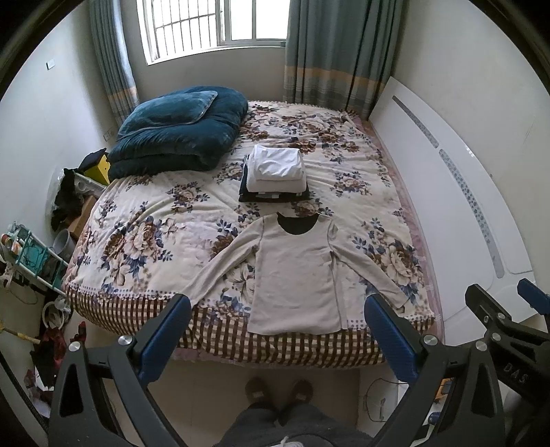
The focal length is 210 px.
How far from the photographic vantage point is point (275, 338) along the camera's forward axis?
62.9 centimetres

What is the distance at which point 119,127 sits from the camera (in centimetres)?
166.9

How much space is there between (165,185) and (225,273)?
61.3cm

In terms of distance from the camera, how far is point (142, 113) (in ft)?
3.35

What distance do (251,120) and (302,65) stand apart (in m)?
0.71

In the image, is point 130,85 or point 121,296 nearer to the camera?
point 121,296

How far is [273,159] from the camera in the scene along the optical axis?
88.9cm

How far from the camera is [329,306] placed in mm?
691

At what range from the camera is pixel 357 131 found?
52.67 inches

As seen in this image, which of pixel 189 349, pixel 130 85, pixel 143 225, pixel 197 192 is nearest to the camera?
pixel 189 349

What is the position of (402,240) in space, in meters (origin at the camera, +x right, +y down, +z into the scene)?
(0.600, 0.045, 0.872)

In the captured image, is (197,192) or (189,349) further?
(197,192)

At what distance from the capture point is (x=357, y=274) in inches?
30.26

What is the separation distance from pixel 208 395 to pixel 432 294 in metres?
1.23

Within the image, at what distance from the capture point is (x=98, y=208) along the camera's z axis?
0.91 m

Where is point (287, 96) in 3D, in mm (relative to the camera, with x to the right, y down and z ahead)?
(92, -1207, 1596)

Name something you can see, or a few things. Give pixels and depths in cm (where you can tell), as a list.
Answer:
- rack [31,250]
- bed [144,220]: 86.4 cm

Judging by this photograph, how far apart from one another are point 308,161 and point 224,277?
75.9 cm
